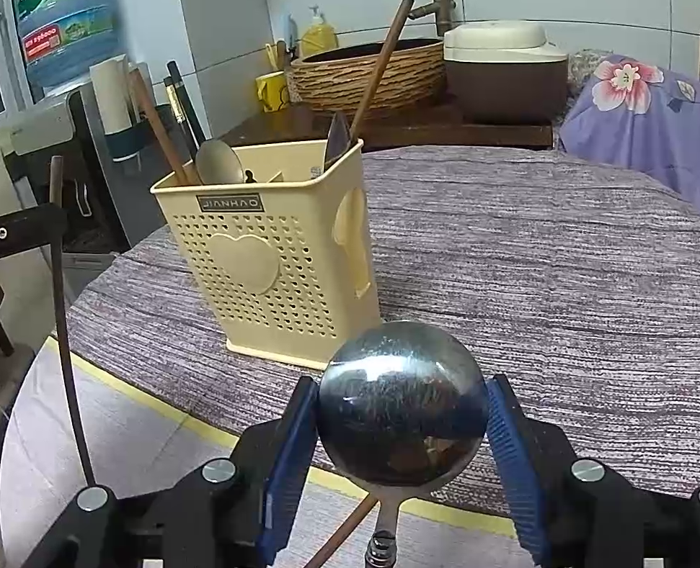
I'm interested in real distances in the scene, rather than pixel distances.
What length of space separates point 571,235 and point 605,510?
1.311 feet

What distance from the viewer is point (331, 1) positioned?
43.56 inches

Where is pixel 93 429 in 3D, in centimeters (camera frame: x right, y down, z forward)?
(-22.2, 12.3, 31.9)

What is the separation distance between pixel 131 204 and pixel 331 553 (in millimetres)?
1011

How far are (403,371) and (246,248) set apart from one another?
0.191 metres

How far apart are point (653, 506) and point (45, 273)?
54.34 inches

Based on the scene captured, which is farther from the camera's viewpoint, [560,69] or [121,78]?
[121,78]

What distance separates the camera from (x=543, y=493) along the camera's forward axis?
2.73 inches

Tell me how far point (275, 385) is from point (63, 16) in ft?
3.296

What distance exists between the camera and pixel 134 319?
0.440 m

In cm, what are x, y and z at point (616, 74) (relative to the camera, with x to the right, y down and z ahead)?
(47.4, -38.4, 63.3)

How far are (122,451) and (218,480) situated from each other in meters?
0.282

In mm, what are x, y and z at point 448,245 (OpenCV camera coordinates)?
(99, -39, 436)

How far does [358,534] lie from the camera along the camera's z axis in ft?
0.722

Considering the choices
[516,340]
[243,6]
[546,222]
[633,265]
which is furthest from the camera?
[243,6]

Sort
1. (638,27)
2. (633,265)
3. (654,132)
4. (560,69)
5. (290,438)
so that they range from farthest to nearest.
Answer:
1. (638,27)
2. (560,69)
3. (654,132)
4. (633,265)
5. (290,438)

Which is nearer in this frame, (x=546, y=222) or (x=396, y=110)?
(x=546, y=222)

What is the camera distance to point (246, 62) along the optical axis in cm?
112.3

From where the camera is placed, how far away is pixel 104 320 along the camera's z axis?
450 millimetres

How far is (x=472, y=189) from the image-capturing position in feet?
1.730

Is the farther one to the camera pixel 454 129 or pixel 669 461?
pixel 454 129

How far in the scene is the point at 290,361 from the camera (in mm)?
342

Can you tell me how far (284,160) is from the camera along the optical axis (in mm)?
308
